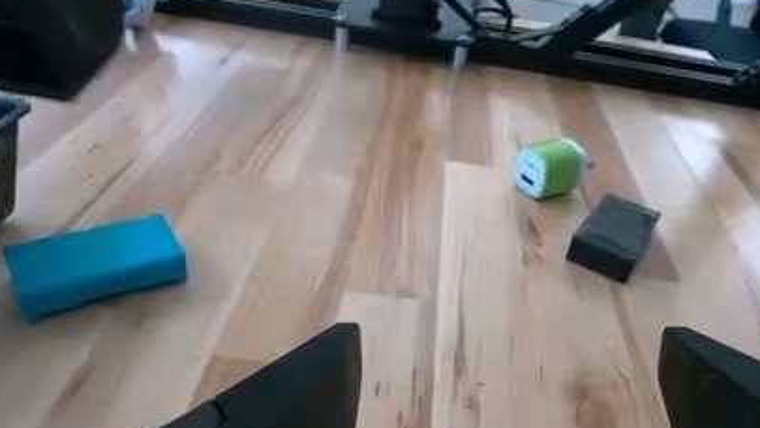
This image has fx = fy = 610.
gap between jaw tips and the teal block?
21.0 centimetres.
